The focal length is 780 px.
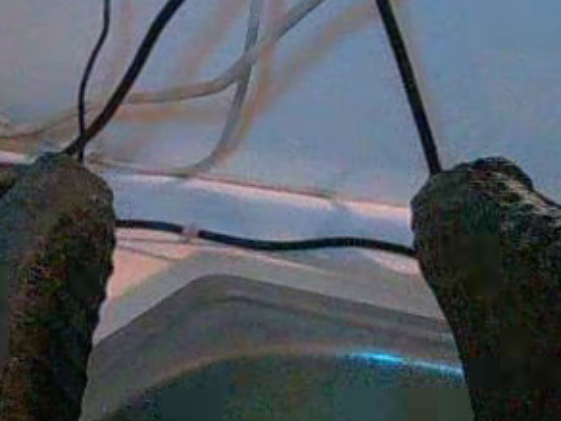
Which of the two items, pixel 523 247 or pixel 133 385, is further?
pixel 133 385

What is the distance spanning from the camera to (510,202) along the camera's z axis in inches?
3.59

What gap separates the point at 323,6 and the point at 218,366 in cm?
21.0

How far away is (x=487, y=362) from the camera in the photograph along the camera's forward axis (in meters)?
0.090

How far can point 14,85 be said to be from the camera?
550mm

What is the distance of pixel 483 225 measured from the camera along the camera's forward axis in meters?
0.092

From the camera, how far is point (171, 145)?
0.520 metres

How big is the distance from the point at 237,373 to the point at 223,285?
0.259ft

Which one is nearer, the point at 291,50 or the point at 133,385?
the point at 133,385

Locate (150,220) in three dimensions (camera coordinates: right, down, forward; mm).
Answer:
(-90, 6, 526)

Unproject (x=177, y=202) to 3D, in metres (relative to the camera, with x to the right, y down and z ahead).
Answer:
(-0.070, -0.006, 0.520)

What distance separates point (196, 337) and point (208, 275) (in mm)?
69

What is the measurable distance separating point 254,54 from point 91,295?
352mm

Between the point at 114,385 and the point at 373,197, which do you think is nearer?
the point at 114,385

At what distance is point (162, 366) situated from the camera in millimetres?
364

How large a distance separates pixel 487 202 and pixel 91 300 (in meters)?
0.048

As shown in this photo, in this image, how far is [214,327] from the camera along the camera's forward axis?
40.2cm

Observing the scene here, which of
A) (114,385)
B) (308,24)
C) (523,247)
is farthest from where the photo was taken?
(308,24)

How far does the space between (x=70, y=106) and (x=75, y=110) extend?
1.1 cm

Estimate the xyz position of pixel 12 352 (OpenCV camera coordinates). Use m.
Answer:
(-0.023, 0.012, 0.065)

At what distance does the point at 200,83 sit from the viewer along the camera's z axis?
0.447m

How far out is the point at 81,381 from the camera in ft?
0.269

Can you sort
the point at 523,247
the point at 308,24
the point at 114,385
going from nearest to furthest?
the point at 523,247
the point at 114,385
the point at 308,24
